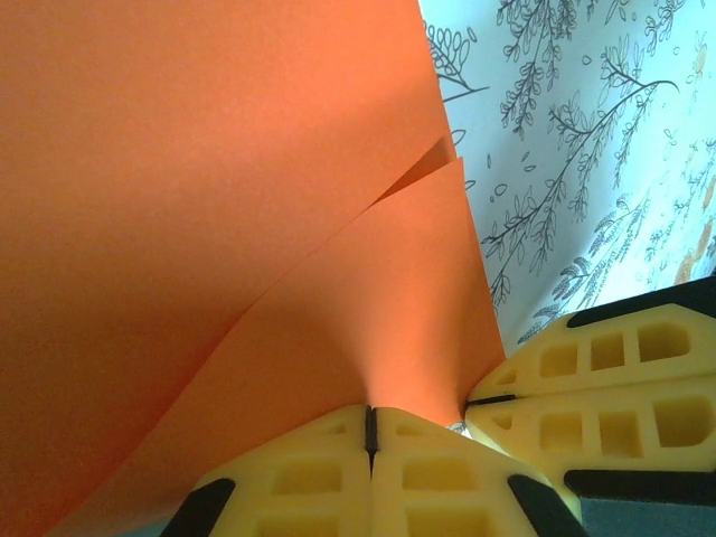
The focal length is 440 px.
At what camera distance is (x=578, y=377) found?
0.338 ft

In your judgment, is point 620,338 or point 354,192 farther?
point 620,338

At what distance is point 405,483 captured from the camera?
0.067 metres

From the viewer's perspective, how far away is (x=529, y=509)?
0.180 feet

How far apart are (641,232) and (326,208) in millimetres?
179

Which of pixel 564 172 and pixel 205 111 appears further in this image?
pixel 564 172

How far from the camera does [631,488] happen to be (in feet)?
0.259

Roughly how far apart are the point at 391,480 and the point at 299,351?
0.026m

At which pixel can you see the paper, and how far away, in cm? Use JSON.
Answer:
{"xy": [224, 223], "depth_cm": 6.2}

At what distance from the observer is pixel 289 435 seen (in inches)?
3.04

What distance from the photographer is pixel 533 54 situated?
4.10 inches

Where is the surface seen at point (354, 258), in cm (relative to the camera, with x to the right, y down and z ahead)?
(-0.1, -0.2, 8.0)

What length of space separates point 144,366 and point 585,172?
0.137 m

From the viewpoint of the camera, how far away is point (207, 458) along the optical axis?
6.8cm

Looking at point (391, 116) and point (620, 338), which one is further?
point (620, 338)

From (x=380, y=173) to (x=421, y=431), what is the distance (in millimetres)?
47

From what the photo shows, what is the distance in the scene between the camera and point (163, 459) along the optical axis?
6.3cm

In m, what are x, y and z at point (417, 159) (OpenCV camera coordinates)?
(0.011, -0.021, 0.085)
